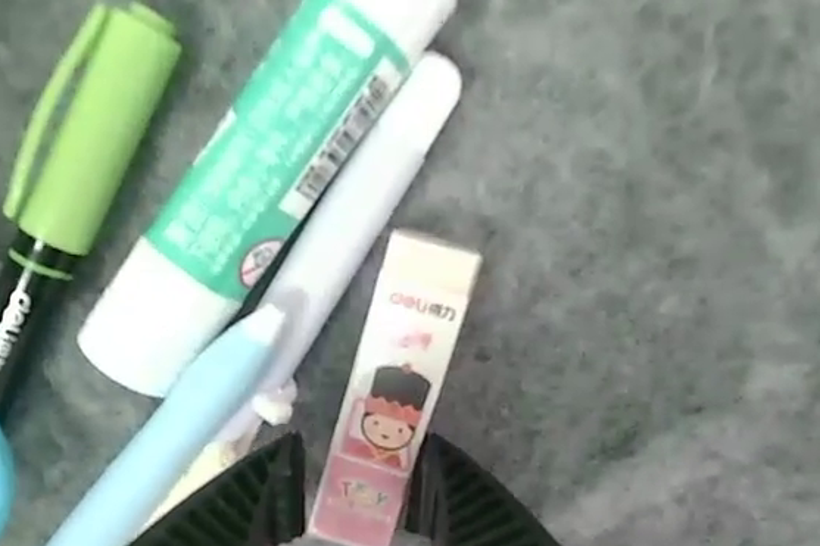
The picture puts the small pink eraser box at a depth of 12.3 cm.
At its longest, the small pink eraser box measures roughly 6.3 cm.
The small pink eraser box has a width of 1.7 cm.
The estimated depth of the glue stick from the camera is 10.9 cm.
